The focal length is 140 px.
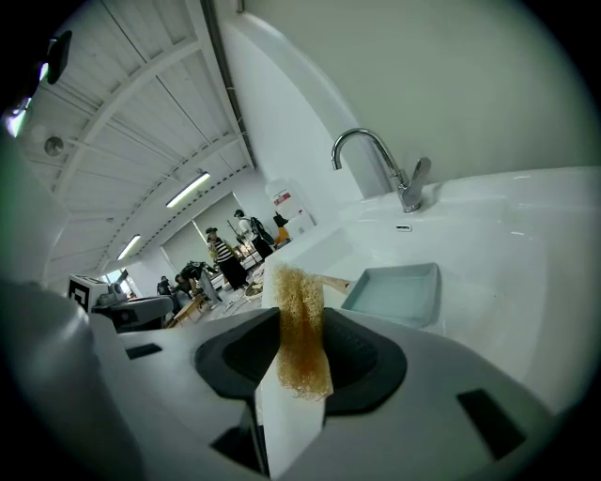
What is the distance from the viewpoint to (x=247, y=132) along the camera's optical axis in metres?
2.296

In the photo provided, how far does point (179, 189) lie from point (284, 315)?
3.850 m

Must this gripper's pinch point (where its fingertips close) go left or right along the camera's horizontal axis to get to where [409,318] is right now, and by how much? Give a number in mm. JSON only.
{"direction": "right", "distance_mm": 215}

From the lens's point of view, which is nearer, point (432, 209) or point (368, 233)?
point (432, 209)

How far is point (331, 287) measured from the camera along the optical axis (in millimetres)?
438

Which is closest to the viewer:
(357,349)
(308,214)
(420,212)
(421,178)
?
(357,349)

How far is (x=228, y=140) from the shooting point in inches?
89.92

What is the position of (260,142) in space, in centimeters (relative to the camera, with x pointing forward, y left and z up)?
(177.3, 58.8, 143.2)

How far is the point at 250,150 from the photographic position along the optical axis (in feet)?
9.970

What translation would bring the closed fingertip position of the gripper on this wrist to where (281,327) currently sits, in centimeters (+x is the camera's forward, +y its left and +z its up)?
(-0.8, 0.8, -1.3)

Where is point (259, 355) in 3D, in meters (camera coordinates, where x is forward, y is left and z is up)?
(0.075, 0.027, -0.074)

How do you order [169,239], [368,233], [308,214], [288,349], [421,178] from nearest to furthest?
[288,349]
[421,178]
[368,233]
[308,214]
[169,239]

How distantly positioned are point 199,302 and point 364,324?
4.219 metres

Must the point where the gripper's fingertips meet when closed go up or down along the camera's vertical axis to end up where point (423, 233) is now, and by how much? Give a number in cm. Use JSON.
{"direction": "up", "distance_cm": 7.1}

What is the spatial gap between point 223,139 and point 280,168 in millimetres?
1788

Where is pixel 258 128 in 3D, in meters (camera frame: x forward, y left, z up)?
(1.430, 0.519, 1.382)

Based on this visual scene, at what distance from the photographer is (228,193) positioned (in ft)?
12.266

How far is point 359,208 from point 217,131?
298.4cm

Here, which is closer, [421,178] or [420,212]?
[421,178]

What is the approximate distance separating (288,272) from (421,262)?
14.17 inches

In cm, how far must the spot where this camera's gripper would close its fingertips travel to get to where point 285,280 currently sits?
2.3

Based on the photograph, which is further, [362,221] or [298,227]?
[298,227]

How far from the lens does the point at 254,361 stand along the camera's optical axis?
0.232 ft

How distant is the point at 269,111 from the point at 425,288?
141.0 cm

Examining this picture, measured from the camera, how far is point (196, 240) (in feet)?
11.820

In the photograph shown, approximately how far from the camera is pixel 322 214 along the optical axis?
119.0 cm

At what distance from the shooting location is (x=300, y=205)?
158.3cm
